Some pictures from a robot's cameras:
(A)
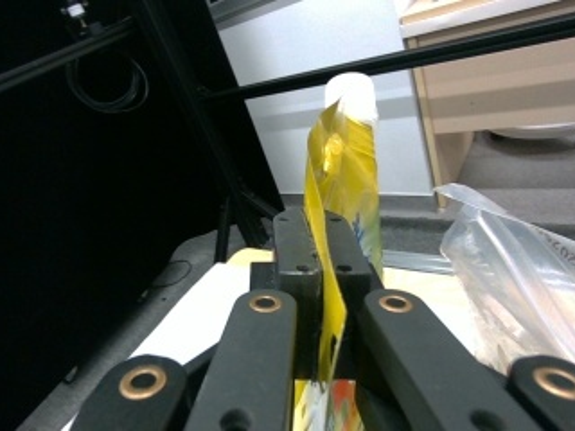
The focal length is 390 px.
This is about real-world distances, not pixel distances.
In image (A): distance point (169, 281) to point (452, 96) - 1.36 m.
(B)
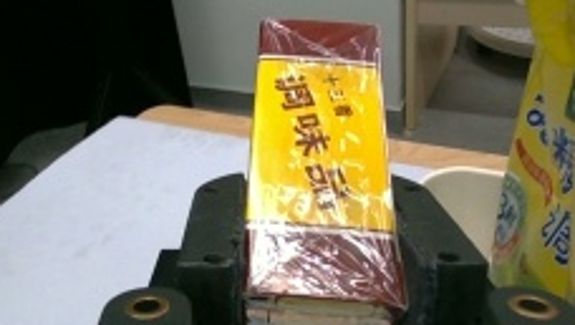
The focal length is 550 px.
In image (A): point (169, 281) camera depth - 1.76 m.
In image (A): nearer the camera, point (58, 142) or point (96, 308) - Point (58, 142).
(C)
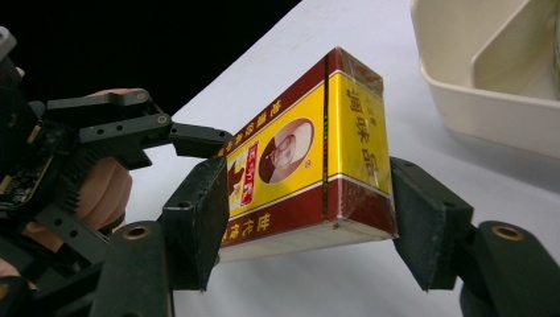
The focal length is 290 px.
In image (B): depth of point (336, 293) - 0.08 m.
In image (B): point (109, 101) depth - 1.49 m.
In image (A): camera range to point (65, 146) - 1.21 m.
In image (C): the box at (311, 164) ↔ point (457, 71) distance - 0.17 m.
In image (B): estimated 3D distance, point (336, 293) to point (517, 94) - 1.76 m.
